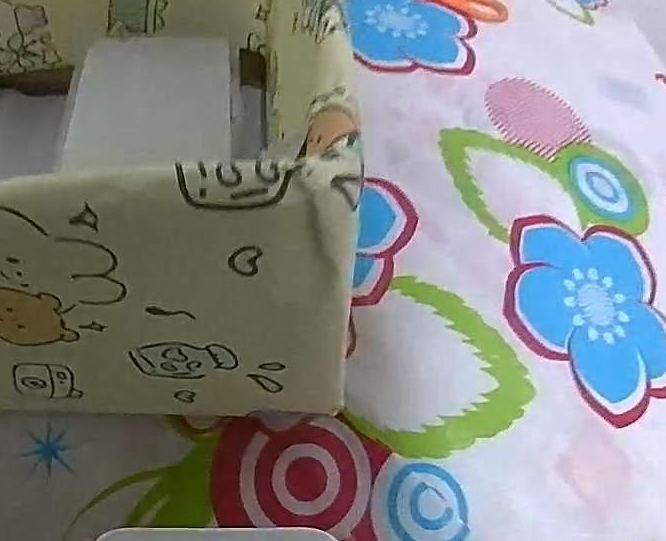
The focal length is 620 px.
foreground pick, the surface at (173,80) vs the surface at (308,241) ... the surface at (308,241)
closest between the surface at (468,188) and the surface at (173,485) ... the surface at (173,485)
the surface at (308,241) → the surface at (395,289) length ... 11 centimetres
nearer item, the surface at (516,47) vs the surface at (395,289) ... the surface at (395,289)
